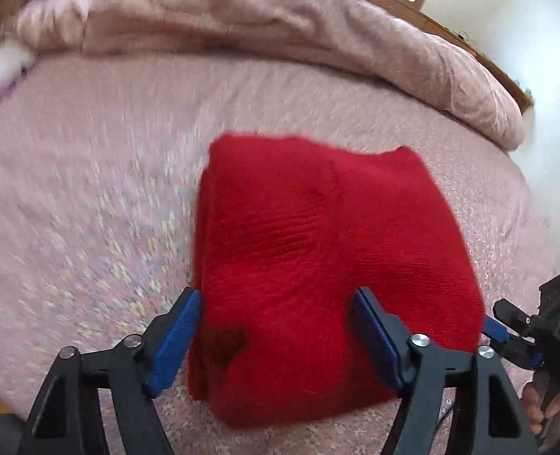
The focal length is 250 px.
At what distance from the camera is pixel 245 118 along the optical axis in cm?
29.8

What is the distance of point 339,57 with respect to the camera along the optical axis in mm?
377

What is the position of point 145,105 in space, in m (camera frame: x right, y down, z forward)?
(-0.181, -0.164, 0.272)

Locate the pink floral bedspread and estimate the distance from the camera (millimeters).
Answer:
(75,216), 175 millimeters

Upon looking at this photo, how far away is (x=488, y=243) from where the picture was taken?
30.4 cm

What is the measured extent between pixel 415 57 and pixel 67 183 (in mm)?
615

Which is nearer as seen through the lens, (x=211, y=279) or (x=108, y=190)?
(x=211, y=279)

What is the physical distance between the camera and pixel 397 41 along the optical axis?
1.147 feet

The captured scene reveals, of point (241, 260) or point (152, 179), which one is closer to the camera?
point (241, 260)

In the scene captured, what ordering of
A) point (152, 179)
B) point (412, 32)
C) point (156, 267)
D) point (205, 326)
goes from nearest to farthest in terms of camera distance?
point (205, 326) → point (156, 267) → point (152, 179) → point (412, 32)

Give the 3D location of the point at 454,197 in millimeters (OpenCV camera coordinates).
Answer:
(285, -48, 333)

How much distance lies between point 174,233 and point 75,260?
0.096 meters

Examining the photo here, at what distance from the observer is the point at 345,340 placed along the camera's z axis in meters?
0.110

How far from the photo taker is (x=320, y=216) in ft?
0.489

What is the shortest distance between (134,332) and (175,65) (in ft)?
1.319

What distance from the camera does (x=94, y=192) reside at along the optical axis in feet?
0.634

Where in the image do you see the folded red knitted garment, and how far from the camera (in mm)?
[330, 277], 131 mm

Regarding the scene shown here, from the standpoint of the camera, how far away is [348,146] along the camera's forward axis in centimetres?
31.7

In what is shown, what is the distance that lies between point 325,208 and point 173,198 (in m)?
0.140
